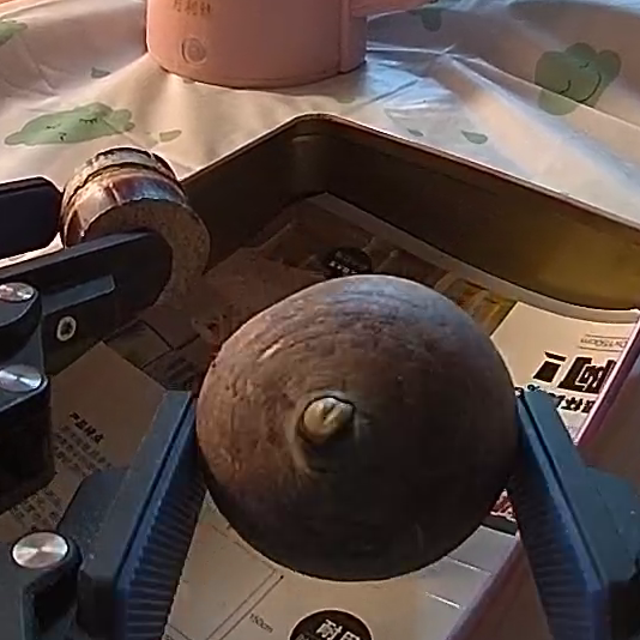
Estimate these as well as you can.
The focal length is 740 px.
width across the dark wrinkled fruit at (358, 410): 1.8 inches
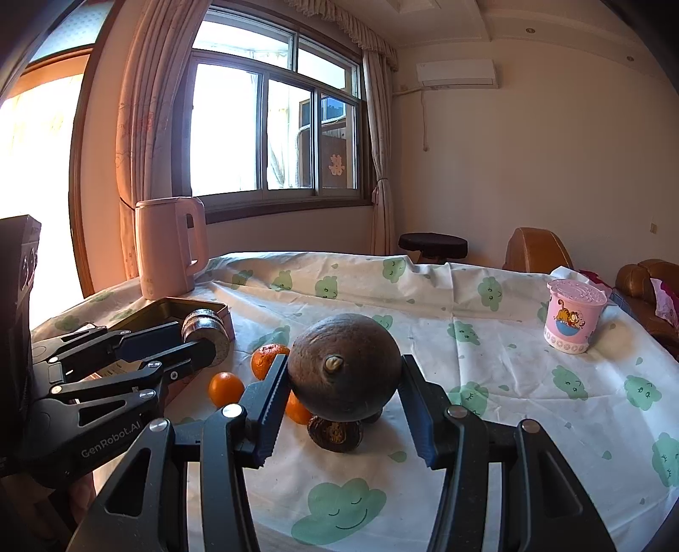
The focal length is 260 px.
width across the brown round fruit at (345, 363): 1.8 inches
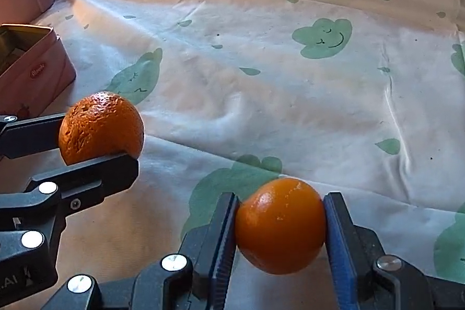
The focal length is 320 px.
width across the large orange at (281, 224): 1.3 inches
